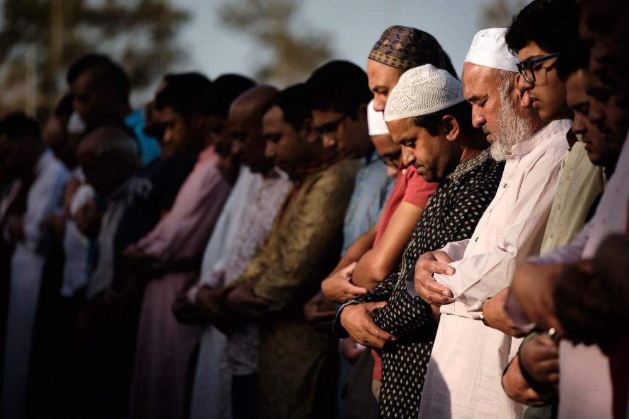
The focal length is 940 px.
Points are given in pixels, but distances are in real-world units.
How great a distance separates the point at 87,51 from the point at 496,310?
41.1ft

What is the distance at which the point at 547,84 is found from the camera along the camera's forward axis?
3.21 meters

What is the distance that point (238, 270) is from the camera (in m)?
5.84

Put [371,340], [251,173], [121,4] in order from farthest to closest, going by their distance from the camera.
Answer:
[121,4]
[251,173]
[371,340]

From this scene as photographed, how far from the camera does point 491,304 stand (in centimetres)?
298

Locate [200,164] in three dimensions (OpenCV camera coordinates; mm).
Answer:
(-821, -323, 6734)

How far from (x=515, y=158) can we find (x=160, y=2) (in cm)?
905

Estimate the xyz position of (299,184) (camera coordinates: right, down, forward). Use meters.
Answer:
(-0.09, -0.15, 5.60)

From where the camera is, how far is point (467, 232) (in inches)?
143

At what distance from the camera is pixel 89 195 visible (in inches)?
319

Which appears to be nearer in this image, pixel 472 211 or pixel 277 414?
pixel 472 211

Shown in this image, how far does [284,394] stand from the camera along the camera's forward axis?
5156 mm

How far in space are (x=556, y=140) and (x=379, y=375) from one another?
58.9 inches

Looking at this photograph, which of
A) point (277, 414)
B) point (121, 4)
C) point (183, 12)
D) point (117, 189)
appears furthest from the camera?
point (121, 4)

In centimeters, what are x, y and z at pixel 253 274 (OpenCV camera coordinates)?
(-37, 39, 558)

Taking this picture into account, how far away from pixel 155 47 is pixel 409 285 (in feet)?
29.2

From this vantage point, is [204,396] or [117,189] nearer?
[204,396]

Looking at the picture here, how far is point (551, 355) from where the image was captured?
2588 millimetres

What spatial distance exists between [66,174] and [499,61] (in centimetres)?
643

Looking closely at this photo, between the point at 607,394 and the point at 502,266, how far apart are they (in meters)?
0.87

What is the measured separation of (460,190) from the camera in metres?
3.70

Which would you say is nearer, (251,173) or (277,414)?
(277,414)

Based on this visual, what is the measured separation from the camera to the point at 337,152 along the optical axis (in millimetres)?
5520
